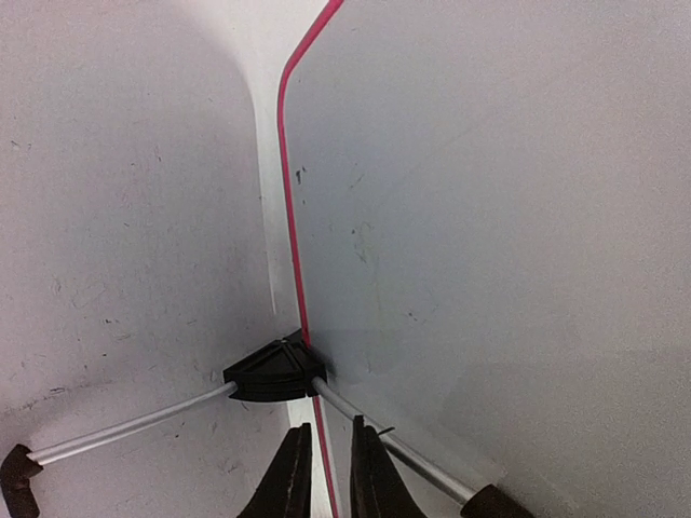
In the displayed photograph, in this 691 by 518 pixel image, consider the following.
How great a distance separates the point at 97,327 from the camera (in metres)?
0.108

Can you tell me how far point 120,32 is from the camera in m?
0.113

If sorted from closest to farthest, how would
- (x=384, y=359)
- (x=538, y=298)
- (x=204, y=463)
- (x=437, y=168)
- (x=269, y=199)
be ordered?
(x=538, y=298), (x=437, y=168), (x=384, y=359), (x=204, y=463), (x=269, y=199)

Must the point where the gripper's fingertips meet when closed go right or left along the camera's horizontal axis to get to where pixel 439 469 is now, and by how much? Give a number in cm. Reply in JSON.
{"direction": "right", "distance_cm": 2.8}

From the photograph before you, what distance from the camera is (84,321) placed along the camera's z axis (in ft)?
0.341

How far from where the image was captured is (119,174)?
118mm

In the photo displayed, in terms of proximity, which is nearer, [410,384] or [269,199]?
[410,384]

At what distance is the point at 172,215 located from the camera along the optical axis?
139 millimetres

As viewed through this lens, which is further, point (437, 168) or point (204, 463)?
point (204, 463)

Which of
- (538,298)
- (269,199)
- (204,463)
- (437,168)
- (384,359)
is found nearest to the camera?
(538,298)

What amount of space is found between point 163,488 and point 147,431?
2.8 centimetres

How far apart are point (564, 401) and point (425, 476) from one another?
49 mm

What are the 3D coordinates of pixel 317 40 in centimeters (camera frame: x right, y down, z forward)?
(-0.7, -8.2, 12.7)

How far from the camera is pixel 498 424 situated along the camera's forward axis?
0.232 feet

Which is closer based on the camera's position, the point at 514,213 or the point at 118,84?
the point at 514,213

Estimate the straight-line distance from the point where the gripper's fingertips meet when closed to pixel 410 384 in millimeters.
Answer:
26

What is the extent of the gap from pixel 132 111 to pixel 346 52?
84 millimetres

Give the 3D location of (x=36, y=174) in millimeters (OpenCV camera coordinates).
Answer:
(-97, -25, 90)

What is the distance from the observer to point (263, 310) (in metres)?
0.181

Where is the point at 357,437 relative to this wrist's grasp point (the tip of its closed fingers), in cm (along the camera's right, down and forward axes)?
(0.5, -0.6, -1.1)

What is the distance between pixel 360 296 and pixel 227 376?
0.252ft

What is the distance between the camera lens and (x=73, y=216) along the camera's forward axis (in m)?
0.102

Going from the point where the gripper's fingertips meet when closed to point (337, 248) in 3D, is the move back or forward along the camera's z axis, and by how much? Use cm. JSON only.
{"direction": "forward", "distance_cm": 3.9}

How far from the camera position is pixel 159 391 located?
0.414 feet

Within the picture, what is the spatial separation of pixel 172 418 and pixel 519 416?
0.418 ft

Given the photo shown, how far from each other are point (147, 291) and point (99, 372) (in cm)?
3.6

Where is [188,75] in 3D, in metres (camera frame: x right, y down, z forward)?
(-0.067, -0.080, 0.145)
